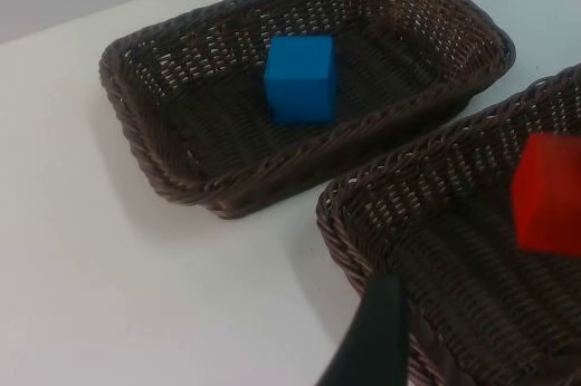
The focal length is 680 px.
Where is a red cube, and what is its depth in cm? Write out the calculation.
Location: (570, 179)
Edge pixels: (563, 253), (572, 136)
Span in the image = √((572 - 563)² + (253 - 136)²) = 117 px
Physical span ≈ 6.8 cm
Distance = focal length × physical span / span in the image = 680 × 6.8 / 117 = 39.5 cm
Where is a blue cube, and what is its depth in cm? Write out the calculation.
Location: (298, 78)
Edge pixels: (299, 37), (299, 123)
Span in the image = 123 - 37 = 86 px
Physical span ≈ 6.9 cm
Distance = focal length × physical span / span in the image = 680 × 6.9 / 86 = 54.6 cm
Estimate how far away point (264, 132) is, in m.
0.552
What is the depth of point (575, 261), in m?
0.468
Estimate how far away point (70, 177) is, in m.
0.548
